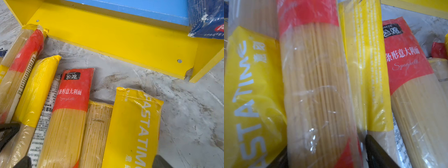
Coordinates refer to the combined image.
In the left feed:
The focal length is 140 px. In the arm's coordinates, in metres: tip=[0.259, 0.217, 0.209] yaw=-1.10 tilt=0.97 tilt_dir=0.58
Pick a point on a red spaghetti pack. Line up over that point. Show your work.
Red spaghetti pack: pixel (67, 121)
Going straight down, the gripper lands at: (105, 163)
Gap right in the image: about -0.069 m
Gap up in the image: about 0.067 m
Image right, in the arm's axes = (cos(yaw), sin(yaw)) = (cos(-1.10), sin(-1.10)) = (0.454, -0.891)
Image up, in the arm's axes = (-sin(yaw), cos(yaw)) = (0.891, 0.454)
Move = gap right * image right + gap up * image up = -0.069 * (0.454, -0.891) + 0.067 * (0.891, 0.454) = (0.028, 0.092) m
Goal = tip + move = (0.259, 0.217) + (0.028, 0.092) = (0.287, 0.309) m
Distance to move = sqrt(0.028^2 + 0.092^2) = 0.096 m
Lined up before the move (within 0.02 m)? 0.096 >= 0.02, so no
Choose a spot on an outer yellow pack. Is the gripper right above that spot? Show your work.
Outer yellow pack: pixel (132, 143)
Going straight down, the gripper lands at: (105, 163)
Gap right in the image: about 0.045 m
Gap up in the image: about 0.025 m
Image right, in the arm's axes = (cos(yaw), sin(yaw)) = (cos(-1.10), sin(-1.10)) = (0.454, -0.891)
Image up, in the arm's axes = (-sin(yaw), cos(yaw)) = (0.891, 0.454)
Move = gap right * image right + gap up * image up = 0.045 * (0.454, -0.891) + 0.025 * (0.891, 0.454) = (0.043, -0.029) m
Goal = tip + move = (0.259, 0.217) + (0.043, -0.029) = (0.302, 0.188) m
Distance to move = sqrt(0.043^2 + (-0.029)^2) = 0.052 m
Lined up (within 0.02 m)? 0.052 >= 0.02, so no
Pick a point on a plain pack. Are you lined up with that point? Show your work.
Plain pack: pixel (97, 139)
Going straight down, the gripper lands at: (105, 163)
Gap right in the image: about -0.013 m
Gap up in the image: about 0.037 m
Image right, in the arm's axes = (cos(yaw), sin(yaw)) = (cos(-1.10), sin(-1.10)) = (0.454, -0.891)
Image up, in the arm's axes = (-sin(yaw), cos(yaw)) = (0.891, 0.454)
Move = gap right * image right + gap up * image up = -0.013 * (0.454, -0.891) + 0.037 * (0.891, 0.454) = (0.027, 0.028) m
Goal = tip + move = (0.259, 0.217) + (0.027, 0.028) = (0.286, 0.245) m
Distance to move = sqrt(0.027^2 + 0.028^2) = 0.039 m
Lined up (within 0.02 m)? 0.039 >= 0.02, so no
